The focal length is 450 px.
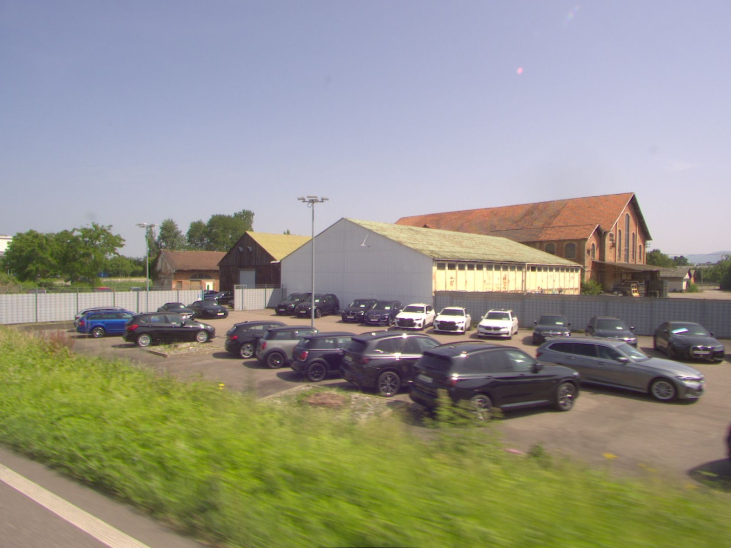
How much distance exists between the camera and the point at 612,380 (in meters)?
13.2

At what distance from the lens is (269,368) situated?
1661 cm

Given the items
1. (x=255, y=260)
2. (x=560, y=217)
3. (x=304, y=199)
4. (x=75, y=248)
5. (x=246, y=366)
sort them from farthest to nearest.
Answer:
(x=560, y=217) → (x=75, y=248) → (x=255, y=260) → (x=304, y=199) → (x=246, y=366)

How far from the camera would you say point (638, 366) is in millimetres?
12862

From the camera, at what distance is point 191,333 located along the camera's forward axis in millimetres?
22706

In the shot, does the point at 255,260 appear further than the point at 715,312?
Yes

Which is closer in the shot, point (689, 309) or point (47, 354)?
point (47, 354)

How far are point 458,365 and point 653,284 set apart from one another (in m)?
67.0

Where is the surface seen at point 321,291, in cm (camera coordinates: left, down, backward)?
(427, 163, -4336)

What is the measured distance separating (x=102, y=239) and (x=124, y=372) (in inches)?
2461

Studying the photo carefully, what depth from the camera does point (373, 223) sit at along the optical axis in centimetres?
4235

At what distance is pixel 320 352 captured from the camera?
48.0ft

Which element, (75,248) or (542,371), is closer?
(542,371)

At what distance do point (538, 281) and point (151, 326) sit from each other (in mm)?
37083

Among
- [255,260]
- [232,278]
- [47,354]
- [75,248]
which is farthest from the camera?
[75,248]

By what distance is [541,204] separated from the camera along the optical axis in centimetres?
7297

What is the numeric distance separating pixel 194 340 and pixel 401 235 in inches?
847

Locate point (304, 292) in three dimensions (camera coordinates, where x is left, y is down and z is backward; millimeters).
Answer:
(6151, 1850, -45328)

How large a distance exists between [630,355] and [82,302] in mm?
36736

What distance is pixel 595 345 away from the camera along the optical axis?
13.8 metres

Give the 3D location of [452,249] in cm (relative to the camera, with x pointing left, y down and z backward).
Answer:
(-770, -212, -3991)

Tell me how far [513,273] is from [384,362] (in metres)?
32.7

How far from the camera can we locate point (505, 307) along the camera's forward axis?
31.0 metres
